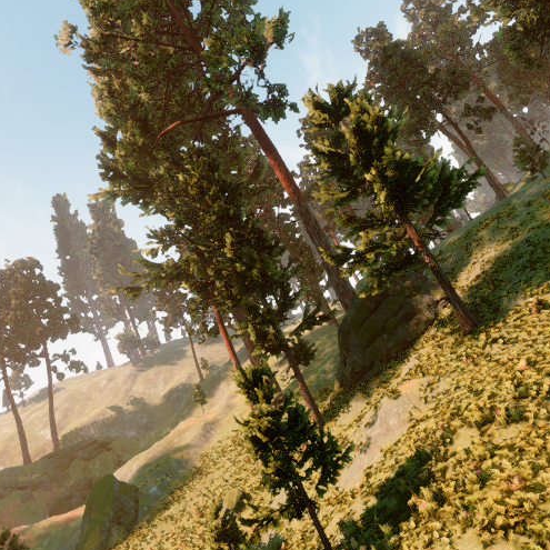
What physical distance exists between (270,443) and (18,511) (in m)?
51.4

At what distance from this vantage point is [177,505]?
2701 cm

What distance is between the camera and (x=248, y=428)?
1129 cm

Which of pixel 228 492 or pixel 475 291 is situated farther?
pixel 228 492

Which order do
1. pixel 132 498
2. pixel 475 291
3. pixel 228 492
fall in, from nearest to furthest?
1. pixel 475 291
2. pixel 228 492
3. pixel 132 498

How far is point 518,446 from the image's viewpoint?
9329mm

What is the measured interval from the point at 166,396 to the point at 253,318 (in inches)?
2112

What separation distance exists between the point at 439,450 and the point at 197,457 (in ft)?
95.0

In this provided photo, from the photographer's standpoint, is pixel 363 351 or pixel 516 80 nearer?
pixel 363 351

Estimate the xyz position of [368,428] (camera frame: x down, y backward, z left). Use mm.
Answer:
(7169, -17119, -4353)

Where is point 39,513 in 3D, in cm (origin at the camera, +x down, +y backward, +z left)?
(2949, -4407, 2922)

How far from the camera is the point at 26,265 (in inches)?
2575

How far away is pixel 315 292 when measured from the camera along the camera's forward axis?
49861 mm

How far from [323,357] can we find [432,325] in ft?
65.1

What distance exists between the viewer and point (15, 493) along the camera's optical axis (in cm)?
4584

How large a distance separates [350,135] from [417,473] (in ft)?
50.4

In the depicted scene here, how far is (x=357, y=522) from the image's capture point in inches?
472

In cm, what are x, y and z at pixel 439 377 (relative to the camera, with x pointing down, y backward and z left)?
(446, -1605, -720)

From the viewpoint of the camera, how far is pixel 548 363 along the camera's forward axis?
39.6 ft

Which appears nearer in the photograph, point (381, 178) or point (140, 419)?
point (381, 178)

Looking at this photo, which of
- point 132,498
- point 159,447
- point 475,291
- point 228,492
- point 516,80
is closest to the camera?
point 475,291

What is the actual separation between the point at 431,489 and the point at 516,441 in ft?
8.47

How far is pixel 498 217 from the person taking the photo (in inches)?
1191
